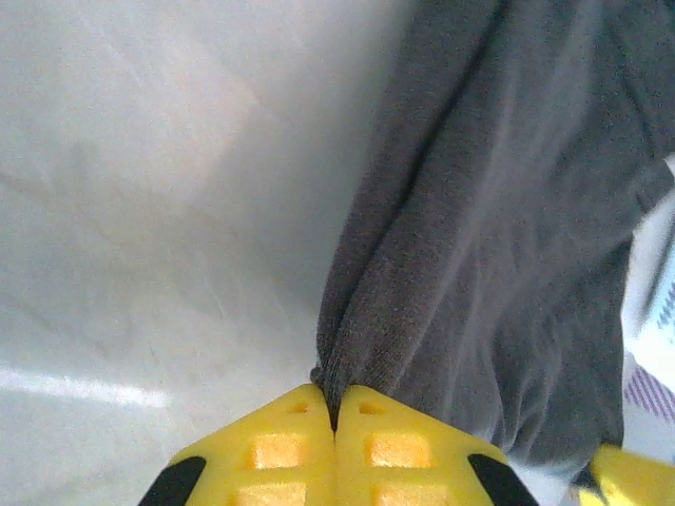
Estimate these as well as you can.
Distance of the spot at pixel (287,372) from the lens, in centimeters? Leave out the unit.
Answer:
14.7
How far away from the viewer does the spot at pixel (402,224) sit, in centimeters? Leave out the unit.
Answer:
13.7
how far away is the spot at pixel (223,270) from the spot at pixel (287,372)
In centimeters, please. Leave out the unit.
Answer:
5.0
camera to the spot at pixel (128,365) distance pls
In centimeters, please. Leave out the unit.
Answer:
10.9
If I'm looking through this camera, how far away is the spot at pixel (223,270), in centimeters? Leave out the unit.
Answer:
11.7
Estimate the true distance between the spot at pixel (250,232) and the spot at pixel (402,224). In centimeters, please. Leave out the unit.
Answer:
5.0
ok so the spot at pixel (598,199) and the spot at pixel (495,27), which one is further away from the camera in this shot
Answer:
spot at pixel (598,199)
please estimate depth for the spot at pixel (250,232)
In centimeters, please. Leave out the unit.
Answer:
11.9
